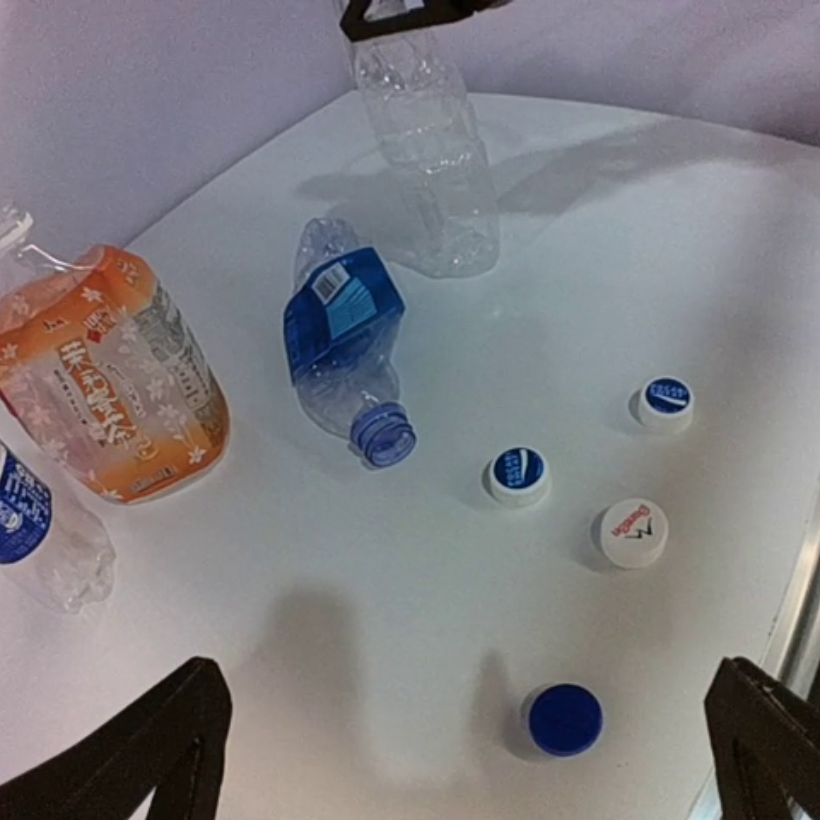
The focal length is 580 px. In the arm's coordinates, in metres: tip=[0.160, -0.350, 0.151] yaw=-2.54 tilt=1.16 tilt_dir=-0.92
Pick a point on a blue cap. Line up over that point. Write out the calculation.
Blue cap: at (566, 713)
Going straight down, the gripper lands at: (505, 771)
Offset right in the picture ≈ 0.025 m
Offset up in the picture ≈ 0.023 m
Picture right, in the arm's axes = (cos(yaw), sin(yaw)) = (cos(-2.54), sin(-2.54)) = (-0.824, -0.566)
Picture up, in the arm's axes = (-sin(yaw), cos(yaw)) = (0.566, -0.824)
Move = offset right · picture right + offset up · picture up = 0.025 · (-0.824, -0.566) + 0.023 · (0.566, -0.824) = (-0.008, -0.033) m
New position = tip + move = (0.160, -0.350) + (-0.008, -0.033) = (0.152, -0.383) m
Distance to move = √((-0.008)² + (-0.033)²) = 0.034 m
Lined up to begin with (within 0.02 m)? 0.034 ≥ 0.02, so no
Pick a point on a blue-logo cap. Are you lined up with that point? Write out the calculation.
Blue-logo cap: at (516, 468)
Going straight down, the gripper lands at: (505, 771)
Offset right in the picture ≈ 0.011 m
Offset up in the picture ≈ 0.141 m
Picture right, in the arm's axes = (cos(yaw), sin(yaw)) = (cos(-2.54), sin(-2.54)) = (-0.824, -0.566)
Picture up, in the arm's axes = (-sin(yaw), cos(yaw)) = (0.566, -0.824)
Move = offset right · picture right + offset up · picture up = 0.011 · (-0.824, -0.566) + 0.141 · (0.566, -0.824) = (0.071, -0.122) m
New position = tip + move = (0.160, -0.350) + (0.071, -0.122) = (0.231, -0.472) m
Distance to move = √(0.071² + (-0.122)²) = 0.141 m
Lined up (within 0.02 m)? 0.141 ≥ 0.02, so no
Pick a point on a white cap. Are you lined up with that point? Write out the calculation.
White cap: at (634, 525)
Going straight down, the gripper lands at: (505, 771)
Offset right in the picture ≈ 0.063 m
Offset up in the picture ≈ 0.104 m
Picture right, in the arm's axes = (cos(yaw), sin(yaw)) = (cos(-2.54), sin(-2.54)) = (-0.824, -0.566)
Picture up, in the arm's axes = (-sin(yaw), cos(yaw)) = (0.566, -0.824)
Move = offset right · picture right + offset up · picture up = 0.063 · (-0.824, -0.566) + 0.104 · (0.566, -0.824) = (0.007, -0.121) m
New position = tip + move = (0.160, -0.350) + (0.007, -0.121) = (0.167, -0.471) m
Distance to move = √(0.007² + (-0.121)²) = 0.121 m
Lined up (within 0.02 m)? 0.121 ≥ 0.02, so no
